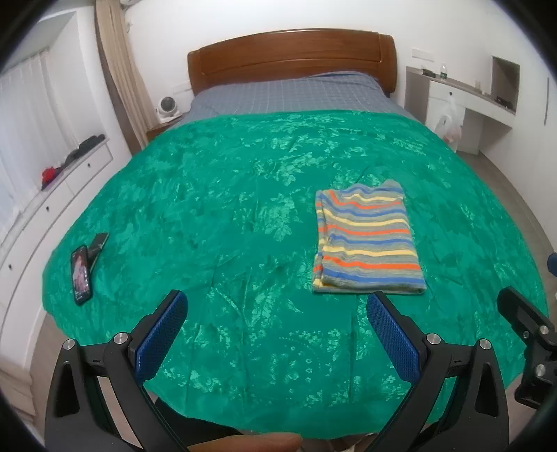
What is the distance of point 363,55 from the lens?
122.9cm

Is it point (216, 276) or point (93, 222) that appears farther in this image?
point (93, 222)

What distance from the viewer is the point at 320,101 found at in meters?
1.106

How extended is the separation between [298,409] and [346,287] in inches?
7.41

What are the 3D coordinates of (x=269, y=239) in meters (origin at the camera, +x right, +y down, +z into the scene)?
(-0.011, 0.017, 0.395)

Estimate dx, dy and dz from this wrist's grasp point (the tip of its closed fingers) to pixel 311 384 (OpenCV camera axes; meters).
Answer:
(0.046, 0.162, 0.091)

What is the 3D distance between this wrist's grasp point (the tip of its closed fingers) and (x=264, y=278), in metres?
0.212

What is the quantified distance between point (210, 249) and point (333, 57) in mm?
1807

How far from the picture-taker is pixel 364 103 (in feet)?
3.441

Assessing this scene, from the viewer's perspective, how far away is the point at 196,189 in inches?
21.64

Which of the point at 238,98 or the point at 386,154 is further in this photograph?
the point at 238,98

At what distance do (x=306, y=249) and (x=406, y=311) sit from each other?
200mm

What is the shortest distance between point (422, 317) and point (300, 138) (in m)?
0.668

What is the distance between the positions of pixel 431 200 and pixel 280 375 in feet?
1.618

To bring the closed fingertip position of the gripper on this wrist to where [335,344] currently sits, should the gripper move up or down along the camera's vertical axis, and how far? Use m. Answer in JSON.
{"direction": "down", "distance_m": 0.119}

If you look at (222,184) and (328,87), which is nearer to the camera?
(222,184)

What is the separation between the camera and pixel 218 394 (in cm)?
22.0

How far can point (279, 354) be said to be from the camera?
254 mm

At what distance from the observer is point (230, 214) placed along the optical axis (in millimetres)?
457

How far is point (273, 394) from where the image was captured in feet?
0.714

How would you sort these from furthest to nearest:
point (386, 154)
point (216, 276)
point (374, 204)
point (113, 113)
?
1. point (113, 113)
2. point (386, 154)
3. point (374, 204)
4. point (216, 276)

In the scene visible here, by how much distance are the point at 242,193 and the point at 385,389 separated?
19.03 inches

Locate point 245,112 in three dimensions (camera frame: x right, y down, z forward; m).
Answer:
(-0.172, -0.685, 1.113)

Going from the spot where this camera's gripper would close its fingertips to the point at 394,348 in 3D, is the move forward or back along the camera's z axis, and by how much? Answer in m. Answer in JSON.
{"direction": "back", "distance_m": 0.059}

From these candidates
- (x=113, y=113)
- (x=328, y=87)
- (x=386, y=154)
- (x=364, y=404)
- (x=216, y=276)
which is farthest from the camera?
(x=113, y=113)

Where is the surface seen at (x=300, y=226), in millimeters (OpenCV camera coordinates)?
(48, -8, 409)

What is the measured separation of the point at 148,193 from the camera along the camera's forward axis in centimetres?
57.8
